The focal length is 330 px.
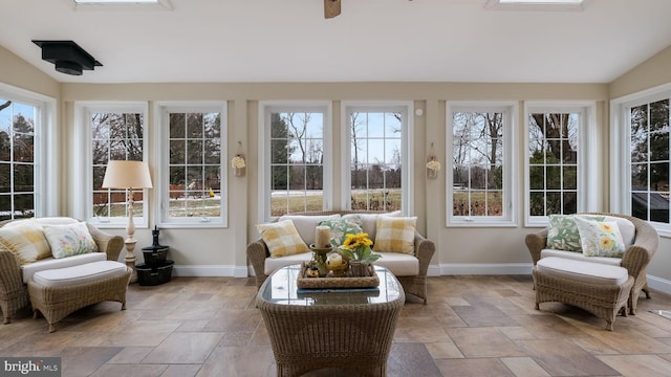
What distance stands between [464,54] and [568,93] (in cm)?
168

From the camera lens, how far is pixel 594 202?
4207 millimetres

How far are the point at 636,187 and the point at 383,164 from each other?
10.2 feet

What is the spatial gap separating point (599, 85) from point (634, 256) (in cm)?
245

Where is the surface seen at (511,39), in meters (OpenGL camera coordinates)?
(1.83, 1.56, -3.40)

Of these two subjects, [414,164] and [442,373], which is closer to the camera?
[442,373]

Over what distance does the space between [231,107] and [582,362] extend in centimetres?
422

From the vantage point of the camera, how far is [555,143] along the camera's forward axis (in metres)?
4.36

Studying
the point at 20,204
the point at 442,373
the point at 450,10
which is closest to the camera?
the point at 442,373

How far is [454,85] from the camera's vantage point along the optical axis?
4.18 metres

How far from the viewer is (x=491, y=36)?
11.0 feet

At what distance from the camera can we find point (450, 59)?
3.72 metres

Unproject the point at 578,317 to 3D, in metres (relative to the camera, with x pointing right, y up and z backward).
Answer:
(2.14, -1.14, -2.88)

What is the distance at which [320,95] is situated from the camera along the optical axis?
4.17 meters

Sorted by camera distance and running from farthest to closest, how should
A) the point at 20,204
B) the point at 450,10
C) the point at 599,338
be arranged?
the point at 20,204 → the point at 450,10 → the point at 599,338

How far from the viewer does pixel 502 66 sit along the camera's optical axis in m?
3.85

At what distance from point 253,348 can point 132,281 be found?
94.3 inches

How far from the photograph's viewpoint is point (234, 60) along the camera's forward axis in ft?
12.2

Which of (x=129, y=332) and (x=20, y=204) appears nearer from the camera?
(x=129, y=332)

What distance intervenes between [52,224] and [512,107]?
554 centimetres

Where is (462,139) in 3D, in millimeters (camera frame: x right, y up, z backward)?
(1707, 653, -4375)

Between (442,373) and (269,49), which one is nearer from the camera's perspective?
(442,373)

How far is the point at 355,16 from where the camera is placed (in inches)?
123
